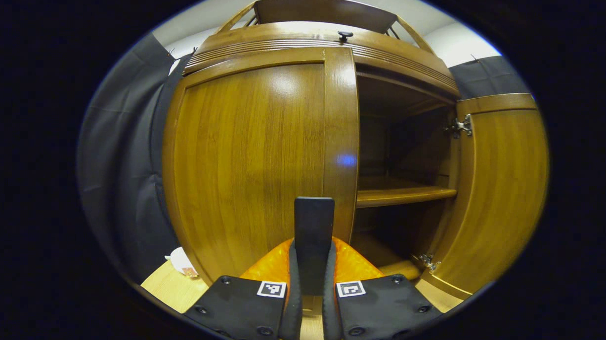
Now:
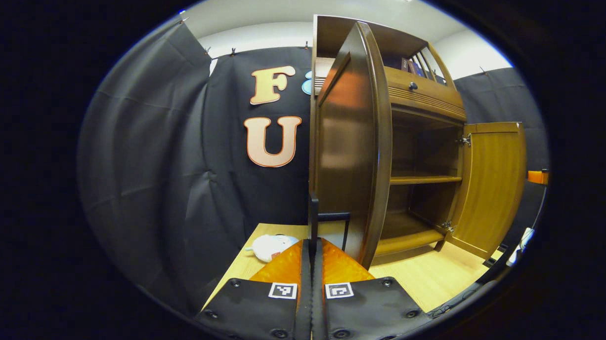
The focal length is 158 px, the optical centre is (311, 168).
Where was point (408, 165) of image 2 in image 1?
[377, 168]
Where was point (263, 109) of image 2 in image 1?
hidden
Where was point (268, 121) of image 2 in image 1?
hidden
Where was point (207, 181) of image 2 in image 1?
[154, 184]
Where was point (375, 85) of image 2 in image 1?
moved
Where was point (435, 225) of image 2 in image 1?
[412, 256]
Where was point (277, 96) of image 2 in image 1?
hidden
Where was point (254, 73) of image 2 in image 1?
hidden
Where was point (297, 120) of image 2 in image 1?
hidden
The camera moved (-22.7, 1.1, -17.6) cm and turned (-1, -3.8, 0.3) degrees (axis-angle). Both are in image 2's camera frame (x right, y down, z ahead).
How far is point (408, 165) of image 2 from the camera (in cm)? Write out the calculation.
In image 1: (377, 168)
Lens distortion: too large to triangulate
Depth by eye ≈ 71.7 cm
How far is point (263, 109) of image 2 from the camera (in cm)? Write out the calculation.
In image 1: hidden, so can't triangulate
Depth by eye ≈ 81.3 cm
